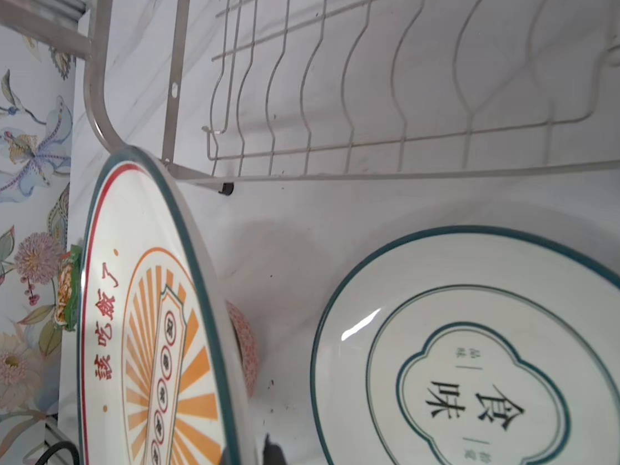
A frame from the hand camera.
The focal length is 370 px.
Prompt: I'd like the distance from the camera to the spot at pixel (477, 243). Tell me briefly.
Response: The depth is 24.1 centimeters.

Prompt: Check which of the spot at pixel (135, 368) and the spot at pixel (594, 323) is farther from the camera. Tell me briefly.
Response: It would be the spot at pixel (594, 323).

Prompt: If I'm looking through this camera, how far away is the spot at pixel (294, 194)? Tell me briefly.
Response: I'd say 33.3 centimeters.

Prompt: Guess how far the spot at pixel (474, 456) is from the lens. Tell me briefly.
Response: About 24.0 centimeters.

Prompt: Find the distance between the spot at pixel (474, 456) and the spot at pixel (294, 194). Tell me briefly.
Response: ~21.6 centimeters

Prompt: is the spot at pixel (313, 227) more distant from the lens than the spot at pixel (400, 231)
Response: Yes.

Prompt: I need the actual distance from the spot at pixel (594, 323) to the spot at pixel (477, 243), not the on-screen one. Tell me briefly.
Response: ~6.4 centimeters

